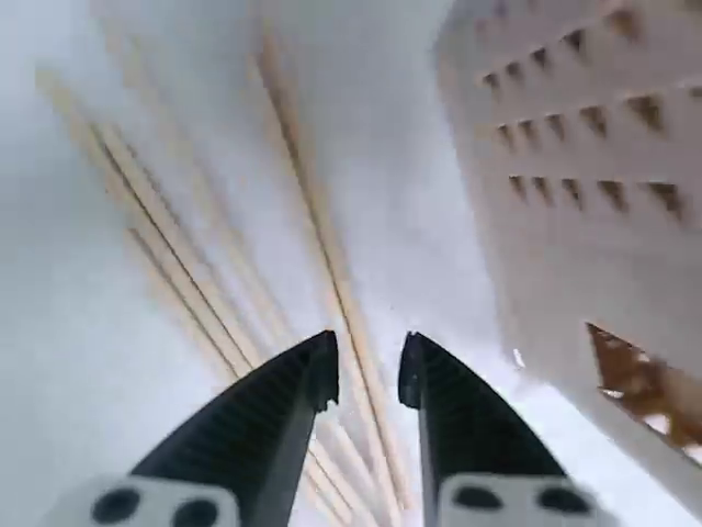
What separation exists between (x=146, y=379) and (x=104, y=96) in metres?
0.10

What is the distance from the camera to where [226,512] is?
0.237ft

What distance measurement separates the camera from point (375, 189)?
17.5cm

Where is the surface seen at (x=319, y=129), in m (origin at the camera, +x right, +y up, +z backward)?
(-0.014, 0.045, -0.165)

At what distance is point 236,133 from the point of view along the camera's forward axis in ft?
0.54

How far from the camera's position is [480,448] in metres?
0.09

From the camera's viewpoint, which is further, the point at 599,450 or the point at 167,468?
the point at 599,450

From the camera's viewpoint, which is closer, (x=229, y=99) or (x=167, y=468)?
(x=167, y=468)

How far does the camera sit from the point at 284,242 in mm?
179

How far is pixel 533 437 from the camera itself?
3.63 inches

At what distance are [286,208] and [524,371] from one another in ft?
0.38

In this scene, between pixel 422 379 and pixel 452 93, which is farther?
pixel 452 93

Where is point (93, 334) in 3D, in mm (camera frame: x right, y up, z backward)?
(-97, -25, -179)

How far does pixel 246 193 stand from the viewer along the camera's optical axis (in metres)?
0.17

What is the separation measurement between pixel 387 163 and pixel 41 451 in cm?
17.0

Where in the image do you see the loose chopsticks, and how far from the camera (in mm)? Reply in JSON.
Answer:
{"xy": [240, 259], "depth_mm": 180}

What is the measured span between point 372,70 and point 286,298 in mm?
86

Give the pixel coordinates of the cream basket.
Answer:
(570, 187)

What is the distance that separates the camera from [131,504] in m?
0.07

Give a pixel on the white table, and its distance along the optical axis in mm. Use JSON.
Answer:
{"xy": [66, 363], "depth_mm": 180}
